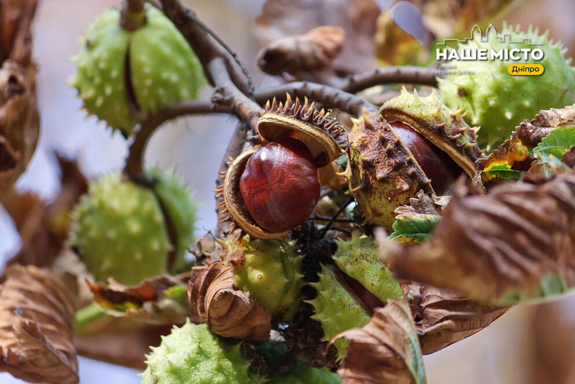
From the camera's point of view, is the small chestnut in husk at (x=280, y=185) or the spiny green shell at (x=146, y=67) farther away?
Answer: The spiny green shell.
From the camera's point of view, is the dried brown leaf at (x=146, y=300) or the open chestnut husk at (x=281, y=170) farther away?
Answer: The dried brown leaf.
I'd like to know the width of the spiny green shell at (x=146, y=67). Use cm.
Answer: 5.7 cm.
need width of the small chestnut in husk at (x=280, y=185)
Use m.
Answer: 0.031 m.
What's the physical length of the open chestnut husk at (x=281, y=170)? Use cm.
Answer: 4.8 cm.
